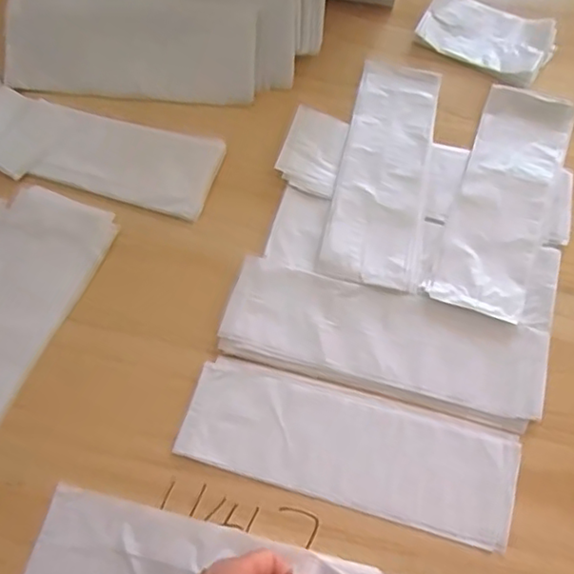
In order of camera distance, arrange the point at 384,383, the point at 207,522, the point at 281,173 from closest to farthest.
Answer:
the point at 207,522 < the point at 384,383 < the point at 281,173

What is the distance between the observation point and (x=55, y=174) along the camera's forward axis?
1.853ft

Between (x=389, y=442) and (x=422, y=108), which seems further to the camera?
(x=422, y=108)

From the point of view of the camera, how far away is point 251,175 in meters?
0.582

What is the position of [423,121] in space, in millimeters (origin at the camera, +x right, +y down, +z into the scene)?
(131, -160, 596)

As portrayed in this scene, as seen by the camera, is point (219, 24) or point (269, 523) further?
point (219, 24)

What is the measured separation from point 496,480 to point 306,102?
1.243 feet

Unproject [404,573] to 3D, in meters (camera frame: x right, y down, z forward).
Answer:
(0.085, 0.207, 0.449)

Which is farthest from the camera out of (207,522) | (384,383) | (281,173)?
(281,173)

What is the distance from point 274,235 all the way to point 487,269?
7.34 inches

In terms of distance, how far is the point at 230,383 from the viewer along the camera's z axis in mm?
499

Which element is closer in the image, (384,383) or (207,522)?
(207,522)

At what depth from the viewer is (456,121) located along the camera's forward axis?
0.597 metres

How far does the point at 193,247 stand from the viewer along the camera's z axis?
55.5 cm

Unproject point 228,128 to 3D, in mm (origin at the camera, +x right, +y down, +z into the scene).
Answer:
(-56, -153, 599)

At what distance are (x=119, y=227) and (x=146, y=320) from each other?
0.294 ft

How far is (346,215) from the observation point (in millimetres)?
549

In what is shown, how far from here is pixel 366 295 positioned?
52.4 cm

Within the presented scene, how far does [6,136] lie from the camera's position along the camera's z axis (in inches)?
22.80

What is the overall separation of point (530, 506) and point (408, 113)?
36.5 cm

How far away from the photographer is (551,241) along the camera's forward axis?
0.539 m

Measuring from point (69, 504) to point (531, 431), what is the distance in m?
0.355

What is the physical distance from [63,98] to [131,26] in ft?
0.317
